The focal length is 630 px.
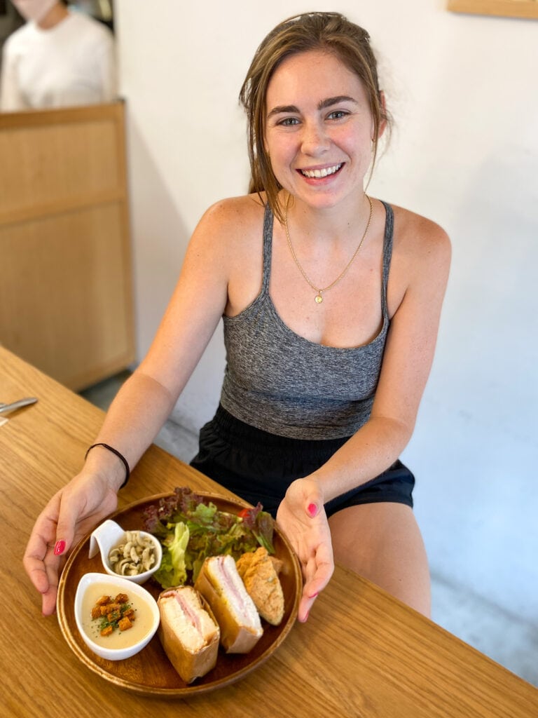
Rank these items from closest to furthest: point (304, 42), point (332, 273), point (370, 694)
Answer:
point (370, 694), point (304, 42), point (332, 273)

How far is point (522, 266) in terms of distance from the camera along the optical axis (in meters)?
1.60

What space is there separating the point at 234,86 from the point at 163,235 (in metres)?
0.70

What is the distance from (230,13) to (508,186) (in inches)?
41.3

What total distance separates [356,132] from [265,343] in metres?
0.44

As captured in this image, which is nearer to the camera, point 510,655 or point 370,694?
point 370,694

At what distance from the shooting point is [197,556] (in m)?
0.89

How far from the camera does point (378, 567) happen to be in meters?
1.08

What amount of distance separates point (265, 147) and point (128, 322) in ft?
5.86

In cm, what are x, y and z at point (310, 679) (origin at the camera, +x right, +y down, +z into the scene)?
(5, 39, 76)

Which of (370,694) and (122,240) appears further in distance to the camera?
(122,240)

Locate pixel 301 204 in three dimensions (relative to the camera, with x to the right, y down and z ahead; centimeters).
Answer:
(7, -32, 129)

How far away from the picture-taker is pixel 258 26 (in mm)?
1913

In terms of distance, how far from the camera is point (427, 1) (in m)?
1.55

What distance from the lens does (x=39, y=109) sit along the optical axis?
2.23 m

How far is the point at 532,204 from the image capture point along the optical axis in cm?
154

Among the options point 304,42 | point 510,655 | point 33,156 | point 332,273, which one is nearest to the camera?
point 304,42

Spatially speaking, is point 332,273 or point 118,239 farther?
point 118,239

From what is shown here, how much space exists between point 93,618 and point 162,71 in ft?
6.50

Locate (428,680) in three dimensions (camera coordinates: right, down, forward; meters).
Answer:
(0.20, 0.40, 0.77)

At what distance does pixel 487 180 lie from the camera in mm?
1596

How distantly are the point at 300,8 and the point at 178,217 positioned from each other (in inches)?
35.0

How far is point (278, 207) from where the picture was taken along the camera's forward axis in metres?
1.29
